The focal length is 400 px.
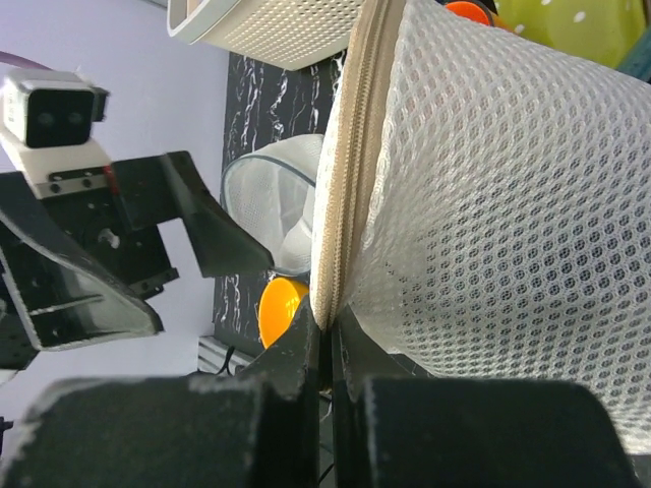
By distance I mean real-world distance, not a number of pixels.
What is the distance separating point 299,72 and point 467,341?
59.5 centimetres

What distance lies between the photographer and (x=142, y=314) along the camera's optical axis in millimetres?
195

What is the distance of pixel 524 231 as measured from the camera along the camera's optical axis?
0.133 meters

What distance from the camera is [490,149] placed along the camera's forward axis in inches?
4.86

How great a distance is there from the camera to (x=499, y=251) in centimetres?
13.4

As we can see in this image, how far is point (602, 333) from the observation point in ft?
0.456

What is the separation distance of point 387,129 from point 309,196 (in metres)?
0.407

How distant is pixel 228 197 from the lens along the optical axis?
52.4 cm

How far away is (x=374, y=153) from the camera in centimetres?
10.4

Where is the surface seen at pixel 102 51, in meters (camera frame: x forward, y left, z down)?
(0.770, 0.445, -0.386)

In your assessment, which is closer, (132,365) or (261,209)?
(261,209)

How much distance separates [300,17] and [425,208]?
1.405 feet

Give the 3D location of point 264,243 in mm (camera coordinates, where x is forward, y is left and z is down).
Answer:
(549, 89, -7)

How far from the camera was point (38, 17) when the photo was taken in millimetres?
708

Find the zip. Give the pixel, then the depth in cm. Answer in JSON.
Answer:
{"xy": [349, 173], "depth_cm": 9.9}

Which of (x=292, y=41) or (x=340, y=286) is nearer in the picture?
(x=340, y=286)

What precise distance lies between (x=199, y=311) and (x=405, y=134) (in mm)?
871

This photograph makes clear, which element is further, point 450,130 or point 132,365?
point 132,365
